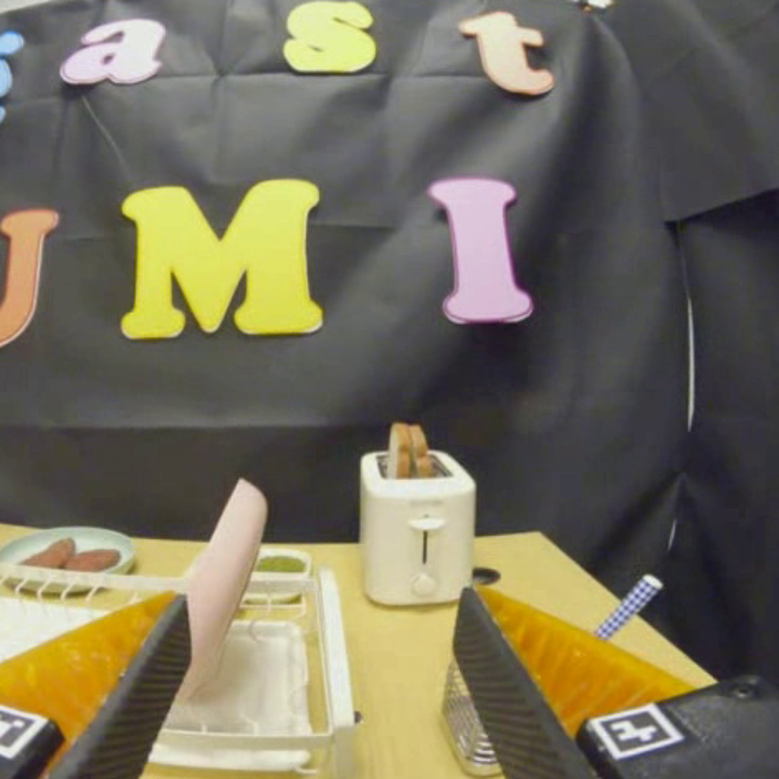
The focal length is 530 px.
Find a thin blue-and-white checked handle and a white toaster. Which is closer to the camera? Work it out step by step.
Thin blue-and-white checked handle: at (650, 583), depth ≈ 26.9 cm
White toaster: at (415, 513), depth ≈ 55.3 cm
Compare the depths: 26.9 < 55.3
Closer: thin blue-and-white checked handle
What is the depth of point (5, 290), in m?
0.827
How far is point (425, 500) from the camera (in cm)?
55.3
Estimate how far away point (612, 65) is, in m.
0.862
